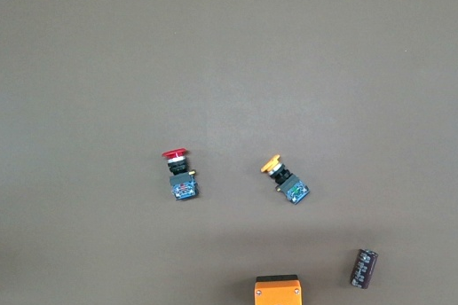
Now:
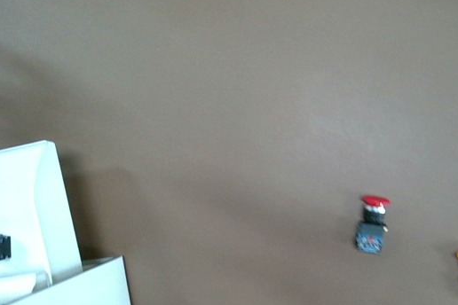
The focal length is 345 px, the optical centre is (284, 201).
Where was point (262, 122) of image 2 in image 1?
[54, 128]
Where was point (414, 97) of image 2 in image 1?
[169, 57]
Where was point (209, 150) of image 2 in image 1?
[19, 170]
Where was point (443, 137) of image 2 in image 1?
[207, 80]
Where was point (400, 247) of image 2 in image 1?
[216, 184]
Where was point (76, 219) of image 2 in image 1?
out of view
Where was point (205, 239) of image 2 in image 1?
[52, 249]
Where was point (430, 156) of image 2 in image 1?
[204, 99]
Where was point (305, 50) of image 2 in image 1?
[63, 53]
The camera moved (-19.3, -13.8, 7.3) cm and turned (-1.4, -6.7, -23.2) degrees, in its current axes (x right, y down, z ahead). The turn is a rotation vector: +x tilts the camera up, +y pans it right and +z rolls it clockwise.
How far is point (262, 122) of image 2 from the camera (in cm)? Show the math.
Same point in image 1: (54, 128)
Lens distortion: small
With the camera's turn undone = (54, 128) rotated by (1.4, 6.7, 23.2) degrees = (151, 51)
Disparity in x = 151 - 262 = -111 px
Pixels from centre = 151 - 284 = -133 px
Depth = (focal length * move right - pixels from centre * move ahead) / disparity = (345 * (-19.3) - (-133) * 7.3) / (-111) = (-6658.5 - (-970.9)) / (-111) = -5687.6 / (-111) = 51.2 cm
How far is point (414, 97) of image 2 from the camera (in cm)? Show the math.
Same point in image 1: (169, 57)
Lens distortion: small
With the camera's turn undone = (169, 57) rotated by (1.4, 6.7, 23.2) degrees = (276, 25)
Disparity in x = 276 - 414 = -138 px
Pixels from centre = 276 - 284 = -8 px
Depth = (focal length * move right - pixels from centre * move ahead) / disparity = (345 * (-19.3) - (-8) * 7.3) / (-138) = (-6658.5 - (-58.4)) / (-138) = -6600.1 / (-138) = 47.8 cm
